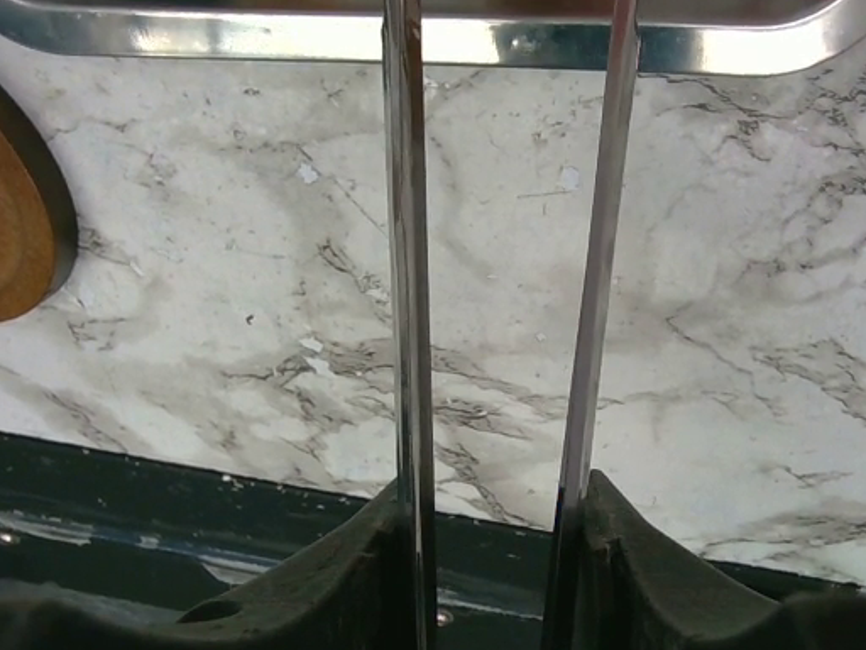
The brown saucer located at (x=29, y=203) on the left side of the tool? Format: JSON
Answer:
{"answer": true}
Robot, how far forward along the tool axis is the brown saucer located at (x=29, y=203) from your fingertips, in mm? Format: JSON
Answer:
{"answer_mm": 107}
